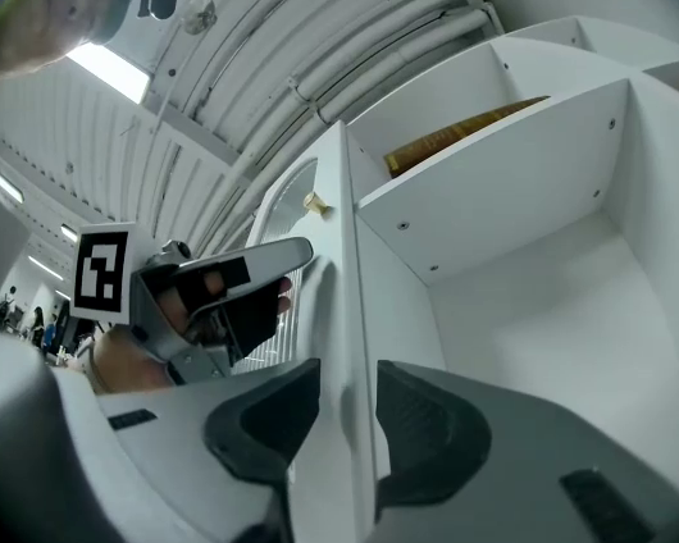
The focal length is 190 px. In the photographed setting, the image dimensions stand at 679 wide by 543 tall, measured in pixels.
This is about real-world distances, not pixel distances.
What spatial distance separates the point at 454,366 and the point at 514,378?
3.84 inches

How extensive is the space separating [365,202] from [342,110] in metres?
0.94

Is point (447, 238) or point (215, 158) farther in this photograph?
point (215, 158)

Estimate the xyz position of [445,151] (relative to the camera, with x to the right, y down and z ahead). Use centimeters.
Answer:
(10.1, -11.7, 15.4)

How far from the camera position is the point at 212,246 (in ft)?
5.26

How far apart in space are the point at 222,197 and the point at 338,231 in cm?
138.5

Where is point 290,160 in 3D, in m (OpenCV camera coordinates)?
(-0.295, -0.648, 1.034)

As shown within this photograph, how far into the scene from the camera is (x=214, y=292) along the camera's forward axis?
12.6cm

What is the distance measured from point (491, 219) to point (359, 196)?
18.3 cm

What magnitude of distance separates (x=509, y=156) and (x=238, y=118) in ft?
5.32

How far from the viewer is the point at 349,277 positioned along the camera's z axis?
0.528 feet

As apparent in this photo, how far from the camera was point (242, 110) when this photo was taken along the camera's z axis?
1.04m

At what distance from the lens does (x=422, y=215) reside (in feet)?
0.70

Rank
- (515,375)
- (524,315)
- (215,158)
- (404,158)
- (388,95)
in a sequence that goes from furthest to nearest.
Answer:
(215,158)
(388,95)
(524,315)
(515,375)
(404,158)

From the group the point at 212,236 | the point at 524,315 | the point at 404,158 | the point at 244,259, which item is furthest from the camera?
the point at 212,236

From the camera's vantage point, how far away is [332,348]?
0.446ft

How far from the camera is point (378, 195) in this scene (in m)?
0.20

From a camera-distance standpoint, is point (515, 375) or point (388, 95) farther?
point (388, 95)

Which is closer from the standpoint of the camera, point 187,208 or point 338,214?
point 338,214

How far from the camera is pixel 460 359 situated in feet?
0.89

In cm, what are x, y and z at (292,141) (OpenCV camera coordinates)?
(-26.4, -71.1, 93.6)

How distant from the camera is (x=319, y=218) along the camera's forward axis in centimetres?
22.3

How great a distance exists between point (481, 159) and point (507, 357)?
0.921 feet
